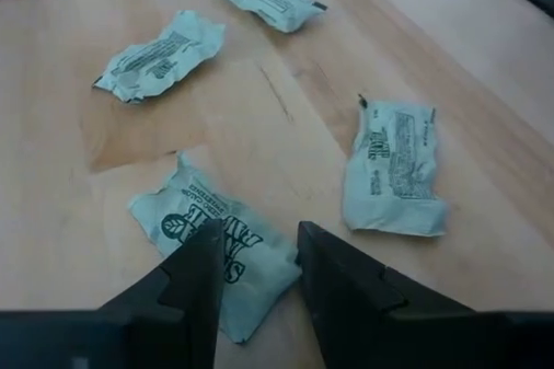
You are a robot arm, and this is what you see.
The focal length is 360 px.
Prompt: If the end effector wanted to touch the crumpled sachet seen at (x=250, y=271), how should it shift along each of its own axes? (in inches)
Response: 0.1 inches left, 0.3 inches down, 0.3 inches back

